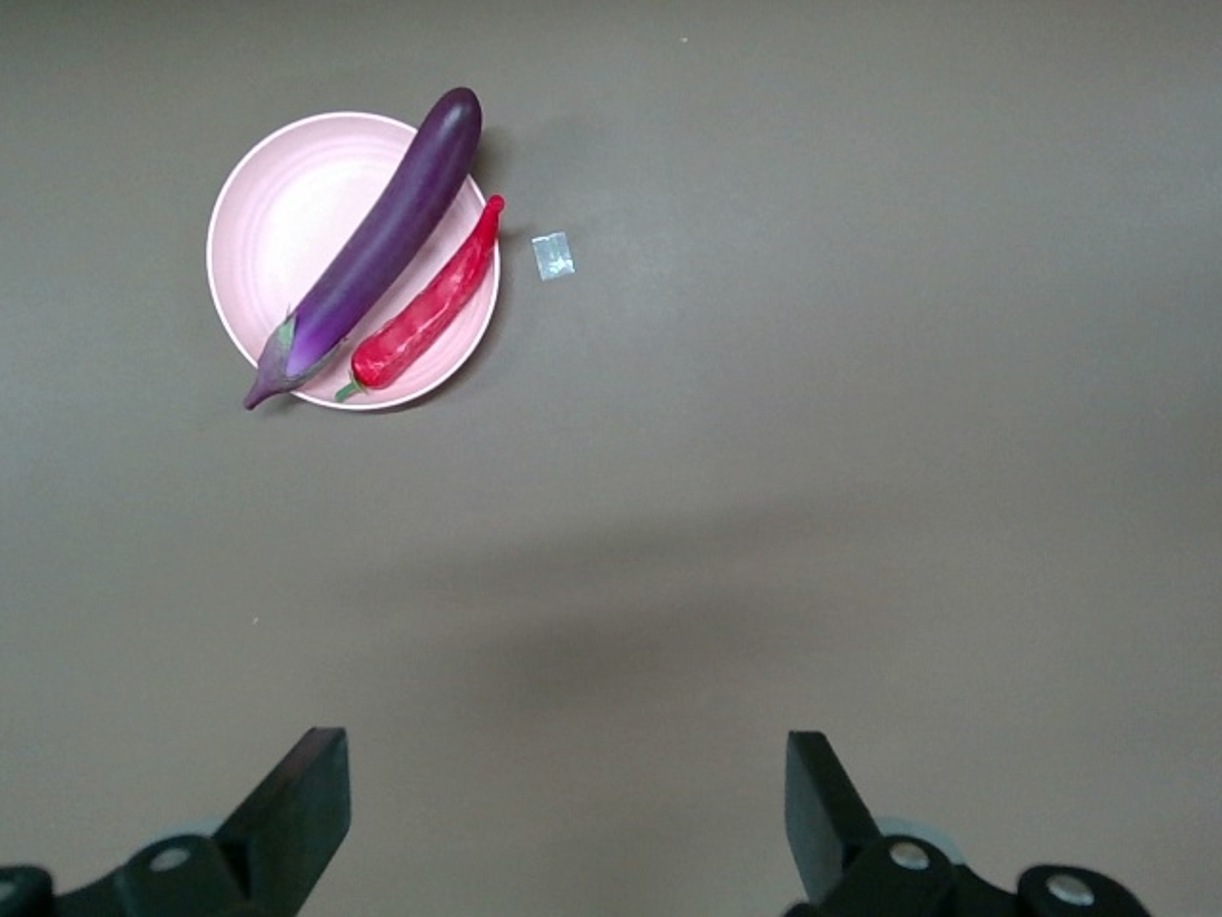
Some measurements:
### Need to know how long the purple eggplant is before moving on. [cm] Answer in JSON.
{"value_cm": 23.2}

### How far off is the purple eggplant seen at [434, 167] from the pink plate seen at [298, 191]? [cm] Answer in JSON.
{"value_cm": 11.8}

